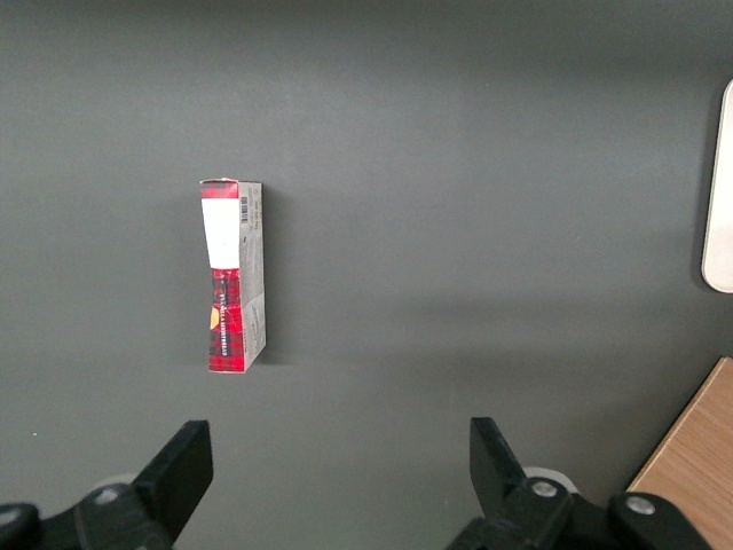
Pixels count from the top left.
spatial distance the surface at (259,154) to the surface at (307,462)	40.2 centimeters
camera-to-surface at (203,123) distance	51.0 centimeters
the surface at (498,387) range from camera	57.7 centimeters
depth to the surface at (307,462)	59.6 centimeters
